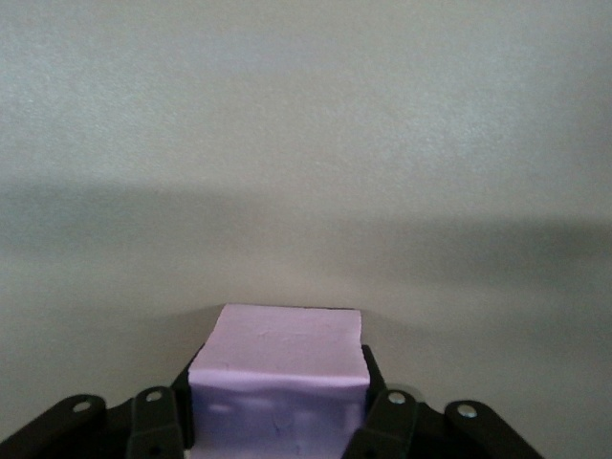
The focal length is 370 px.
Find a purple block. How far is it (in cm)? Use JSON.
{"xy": [279, 377], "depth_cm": 12.3}
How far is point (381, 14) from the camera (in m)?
0.157
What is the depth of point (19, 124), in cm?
15.8
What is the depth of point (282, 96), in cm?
16.1
